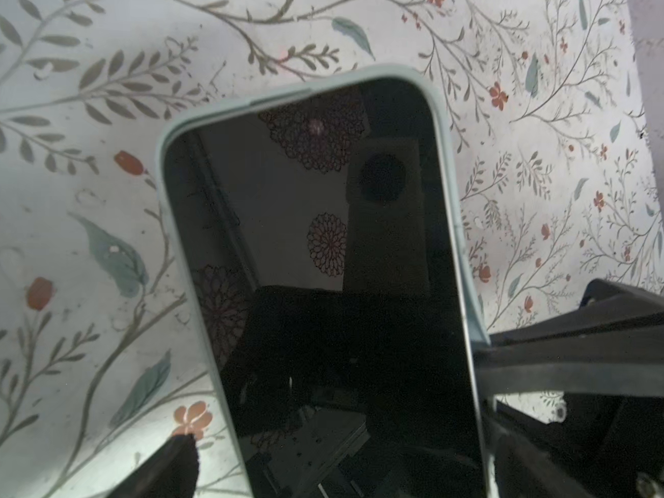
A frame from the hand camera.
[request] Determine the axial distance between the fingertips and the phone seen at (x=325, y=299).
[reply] Looks like 2.1 cm.
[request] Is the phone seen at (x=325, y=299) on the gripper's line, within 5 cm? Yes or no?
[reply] Yes.
